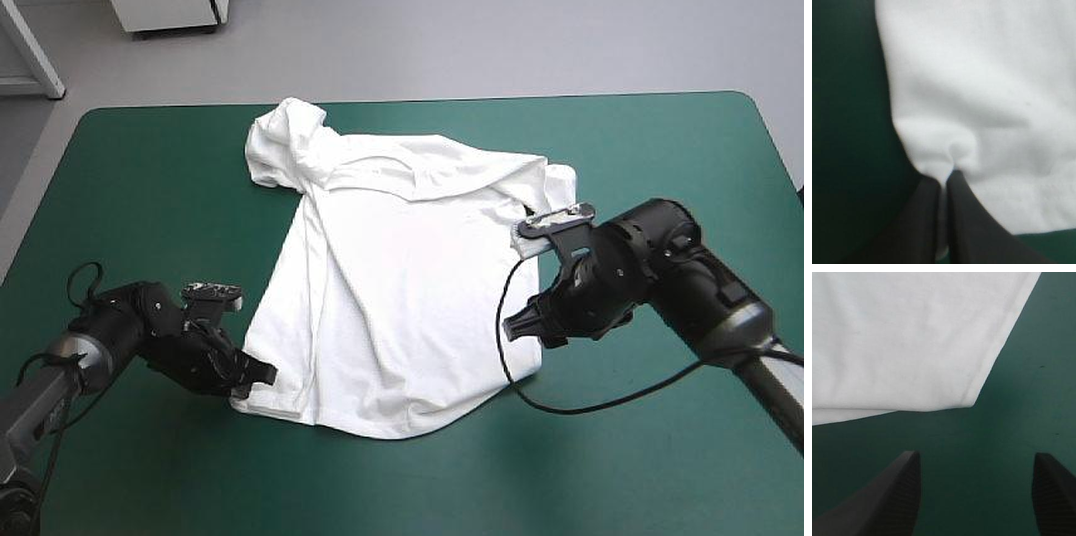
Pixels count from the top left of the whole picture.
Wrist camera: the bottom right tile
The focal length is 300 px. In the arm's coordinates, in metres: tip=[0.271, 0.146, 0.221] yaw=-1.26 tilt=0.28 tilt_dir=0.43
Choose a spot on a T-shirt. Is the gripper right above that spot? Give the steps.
T-shirt: at (888, 330)
Spot straight below the gripper: (979, 420)
Error right in the picture ~ -0.074 m
Error up in the picture ~ 0.073 m
Picture right, in the arm's axes = (cos(yaw), sin(yaw)) = (cos(-1.26), sin(-1.26)) = (0.306, -0.952)
Picture up, in the arm's axes = (-sin(yaw), cos(yaw)) = (0.952, 0.306)
Move = error right * picture right + error up * picture up = -0.074 * (0.306, -0.952) + 0.073 * (0.952, 0.306) = (0.047, 0.093) m
Target = tip + move = (0.271, 0.146) + (0.047, 0.093) = (0.318, 0.239) m
Distance to move = sqrt(0.047**2 + 0.093**2) = 0.104 m
Lined up (within 0.02 m)? 0.104 >= 0.02, so no
